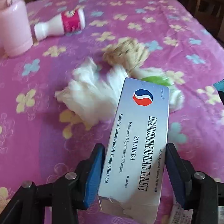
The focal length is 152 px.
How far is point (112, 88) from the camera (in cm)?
18.0
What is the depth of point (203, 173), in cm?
7.6
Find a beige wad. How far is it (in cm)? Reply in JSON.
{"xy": [125, 52], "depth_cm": 21.1}
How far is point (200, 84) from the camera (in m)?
0.251
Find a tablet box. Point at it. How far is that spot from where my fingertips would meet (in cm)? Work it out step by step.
Where the fingertips would meet: pixel (132, 147), depth ≈ 13.1 cm
Tablet box: pixel (138, 149), depth ≈ 11.1 cm
Forward = object depth − fingertip depth = 11.1 − 13.1 = -2.0 cm
Right of the fingertips ≈ 0.4 cm
Down from the fingertips ≈ -0.4 cm
Total distance = √(forward² + right² + down²) = √((-2.0)² + 0.4² + (-0.4)²) = 2.1 cm
